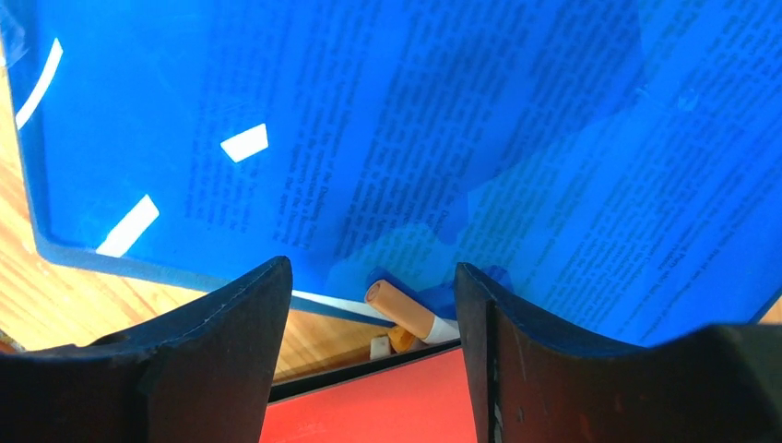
Horizontal alignment with the orange-capped pen near (409, 311) requires moving which way, left or right? Reply in plain English. My answer: right.
The file near (415, 121) sits on which side of the fingers, left or right? Reply in plain English. Pretty sure it's right.
From the tips of the fingers, how far forward along the approach axis is the file near (415, 121)? Reply in plain English. 3.5 cm along the approach axis.
How far is it from the fingertips to the red folder near (370, 401)? Reply in plain English. The red folder near (370, 401) is 6.6 cm away.
